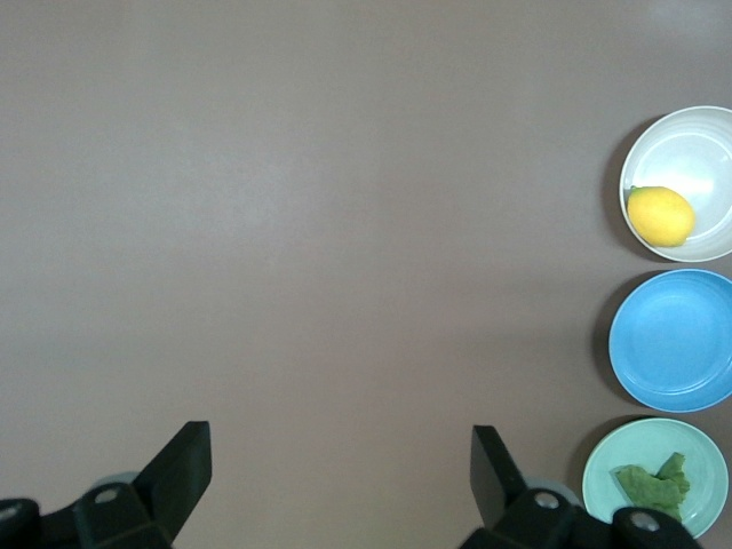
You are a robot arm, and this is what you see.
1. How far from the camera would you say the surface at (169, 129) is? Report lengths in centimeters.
It's roughly 60.7 centimeters from the lens.
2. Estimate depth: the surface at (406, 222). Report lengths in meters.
Estimated at 0.611 meters.
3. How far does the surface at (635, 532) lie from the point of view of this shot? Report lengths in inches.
Approximately 3.6 inches.
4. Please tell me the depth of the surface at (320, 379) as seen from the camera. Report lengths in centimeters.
It's about 63.9 centimeters away.
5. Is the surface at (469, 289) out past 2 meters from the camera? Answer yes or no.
no
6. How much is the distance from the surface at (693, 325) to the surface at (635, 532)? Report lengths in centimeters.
Looks like 63.6 centimeters.
